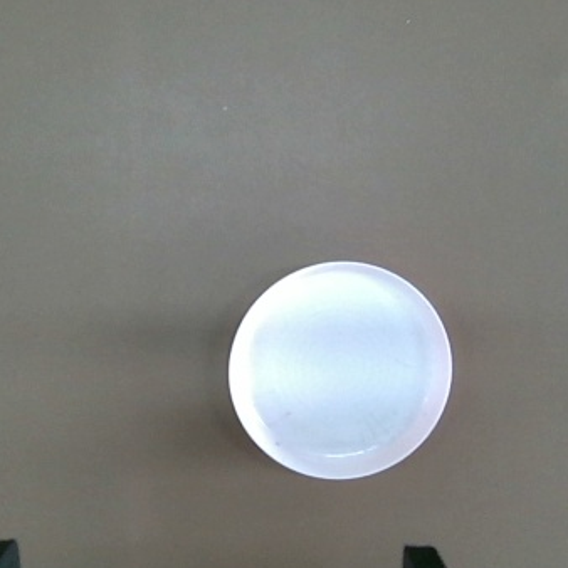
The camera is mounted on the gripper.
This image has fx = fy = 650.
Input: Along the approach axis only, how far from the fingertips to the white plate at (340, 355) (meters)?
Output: roughly 0.388 meters
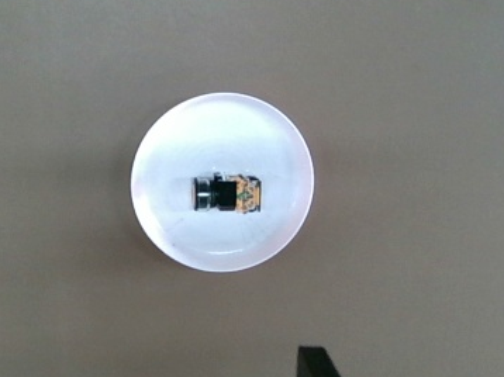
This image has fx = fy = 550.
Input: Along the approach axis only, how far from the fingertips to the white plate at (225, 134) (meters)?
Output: roughly 0.400 meters
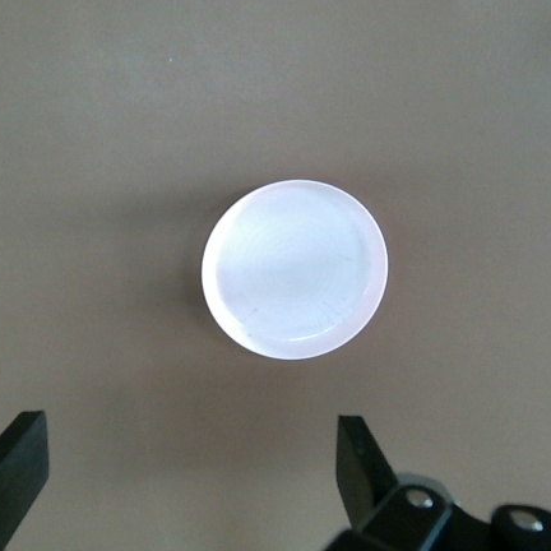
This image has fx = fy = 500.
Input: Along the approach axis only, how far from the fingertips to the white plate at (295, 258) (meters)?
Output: roughly 0.338 meters
